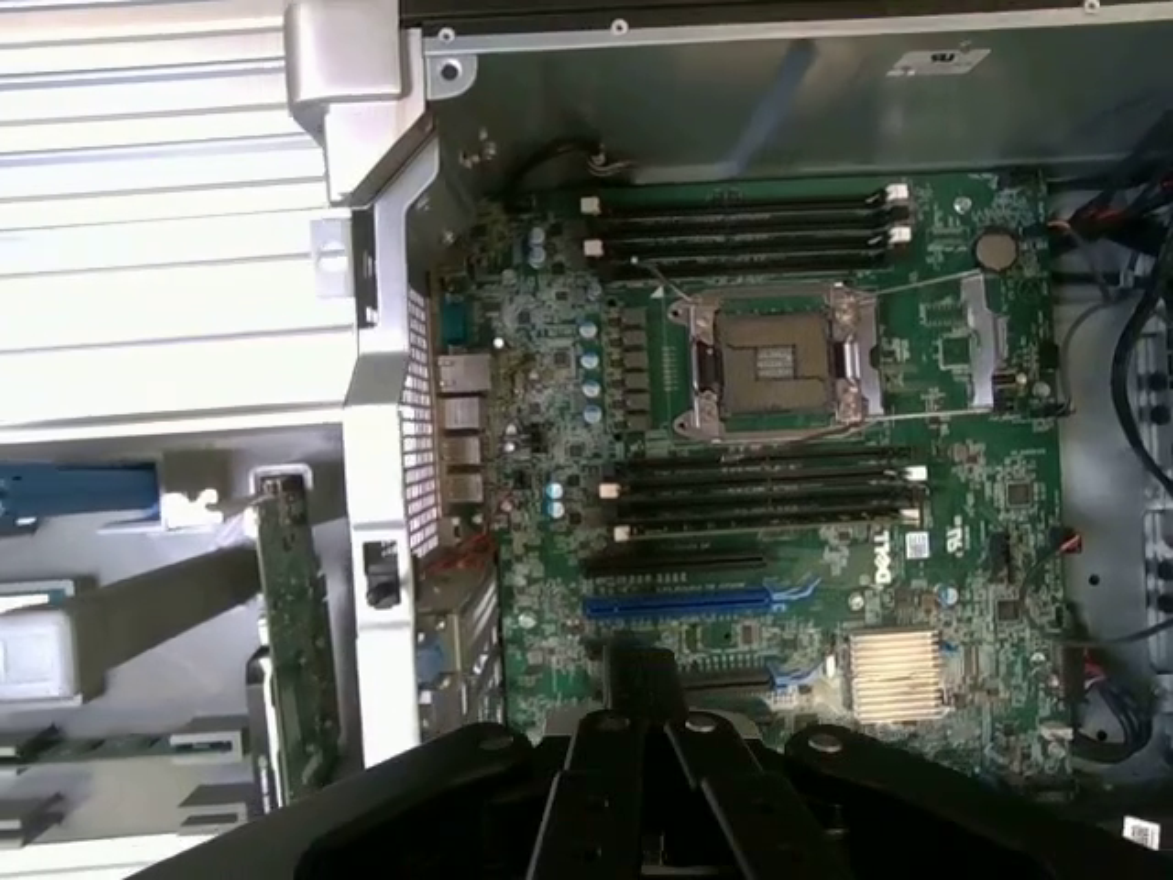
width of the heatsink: 4.5 cm
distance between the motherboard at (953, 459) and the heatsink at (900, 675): 11.0 cm
